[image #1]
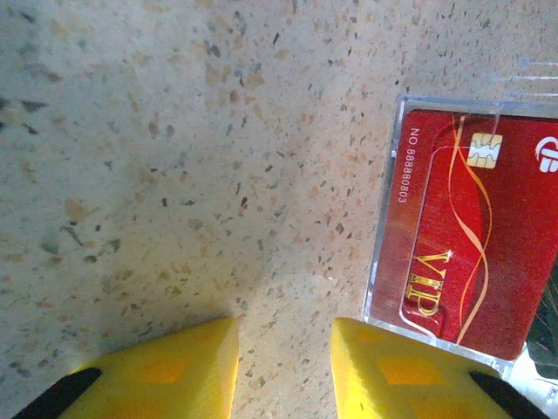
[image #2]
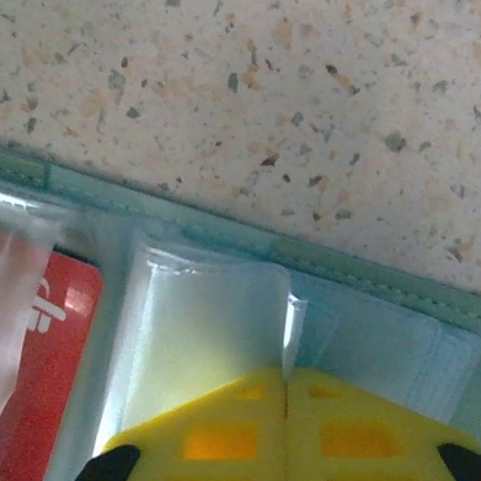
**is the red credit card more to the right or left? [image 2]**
Left.

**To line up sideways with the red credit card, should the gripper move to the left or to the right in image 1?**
Right.

